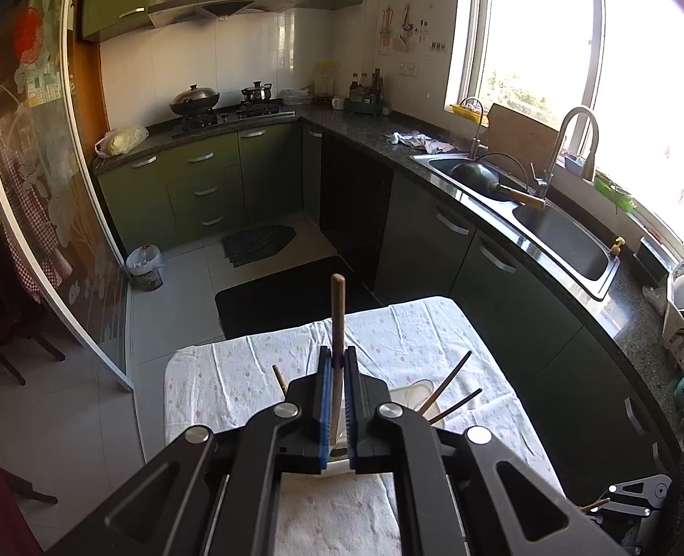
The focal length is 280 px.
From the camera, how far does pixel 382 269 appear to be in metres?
1.29

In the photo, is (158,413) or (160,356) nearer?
(158,413)

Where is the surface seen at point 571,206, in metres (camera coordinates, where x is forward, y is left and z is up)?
(0.820, -0.905, 0.290)

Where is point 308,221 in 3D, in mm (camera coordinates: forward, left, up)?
(2014, 238, 406)

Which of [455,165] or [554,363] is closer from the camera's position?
[554,363]

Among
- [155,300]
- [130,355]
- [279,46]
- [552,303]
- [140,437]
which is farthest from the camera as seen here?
[279,46]

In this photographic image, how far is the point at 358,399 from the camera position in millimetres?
86

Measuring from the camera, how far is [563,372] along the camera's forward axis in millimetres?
548

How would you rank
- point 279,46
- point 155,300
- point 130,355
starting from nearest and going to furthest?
1. point 130,355
2. point 155,300
3. point 279,46

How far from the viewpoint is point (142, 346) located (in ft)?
3.87

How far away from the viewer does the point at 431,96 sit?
1.28m

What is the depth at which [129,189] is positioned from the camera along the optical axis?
1.22 meters

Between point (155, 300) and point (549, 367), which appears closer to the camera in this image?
point (549, 367)

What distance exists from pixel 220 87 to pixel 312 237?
1310mm

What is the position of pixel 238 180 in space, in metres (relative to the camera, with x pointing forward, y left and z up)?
(1.584, 0.629, 0.601)

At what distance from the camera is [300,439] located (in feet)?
0.24

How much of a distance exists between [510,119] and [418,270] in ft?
2.70

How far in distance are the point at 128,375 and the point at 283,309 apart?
0.88m

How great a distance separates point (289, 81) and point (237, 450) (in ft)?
7.62

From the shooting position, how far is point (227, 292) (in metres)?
1.49

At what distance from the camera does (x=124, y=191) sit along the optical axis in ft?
3.95

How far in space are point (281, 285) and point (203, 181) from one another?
0.78 m

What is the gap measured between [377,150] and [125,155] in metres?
1.32
